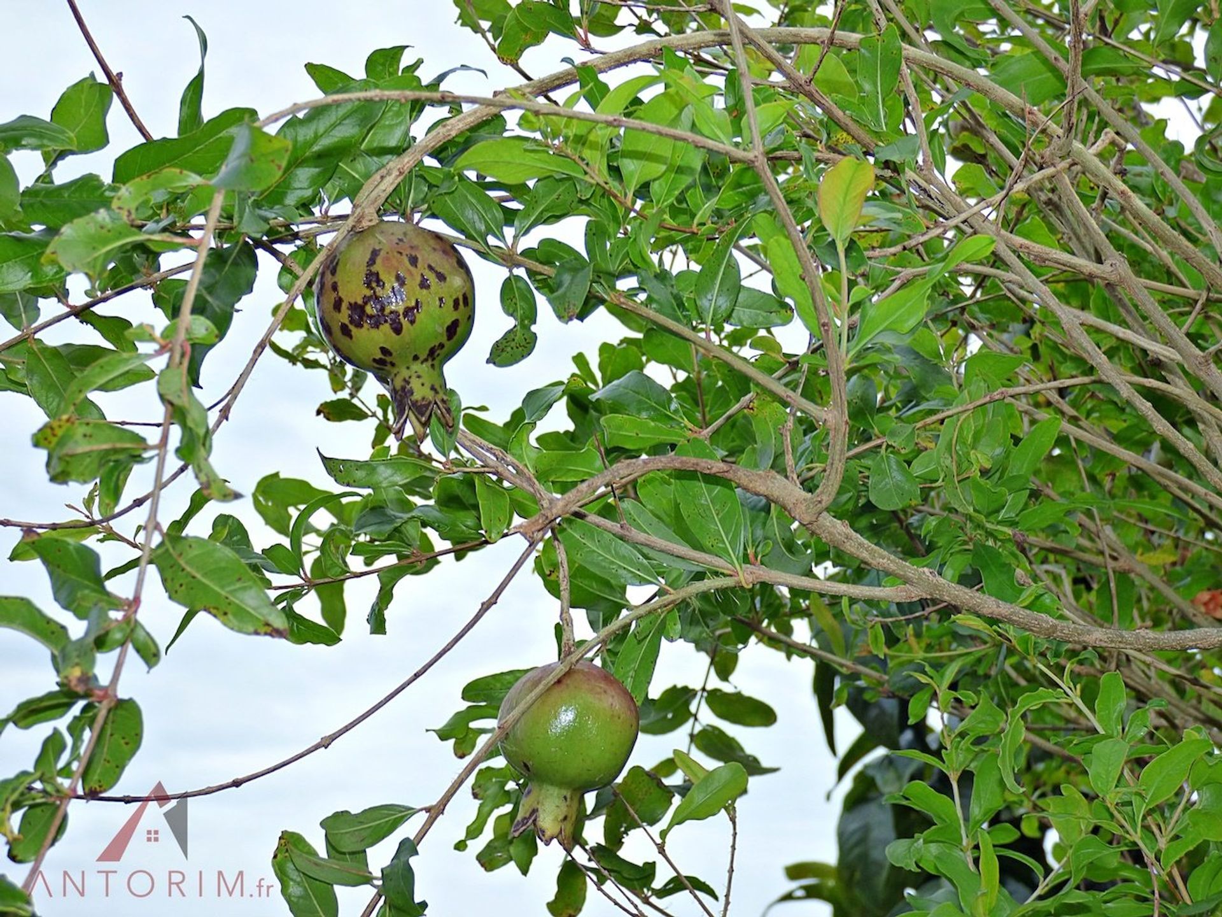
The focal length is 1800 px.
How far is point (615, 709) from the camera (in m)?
0.764
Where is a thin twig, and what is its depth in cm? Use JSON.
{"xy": [144, 553], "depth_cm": 61.3}
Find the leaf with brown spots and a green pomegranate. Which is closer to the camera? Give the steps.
Leaf with brown spots: at (216, 584), depth ≈ 63.3 cm
Green pomegranate: at (397, 314), depth ≈ 73.4 cm
Depths: 63.3 < 73.4
Closer: leaf with brown spots
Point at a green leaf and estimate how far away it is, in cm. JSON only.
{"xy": [184, 149], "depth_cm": 74.3}
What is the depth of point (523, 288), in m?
0.868
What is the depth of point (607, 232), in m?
0.869
